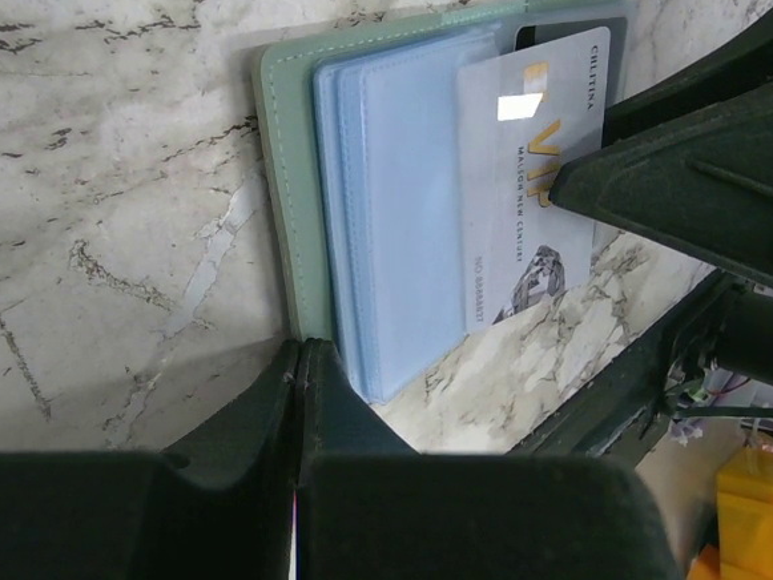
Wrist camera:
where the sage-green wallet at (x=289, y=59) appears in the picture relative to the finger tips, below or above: above
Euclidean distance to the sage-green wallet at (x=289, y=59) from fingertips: 7.1 cm
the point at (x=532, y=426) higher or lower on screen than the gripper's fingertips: lower
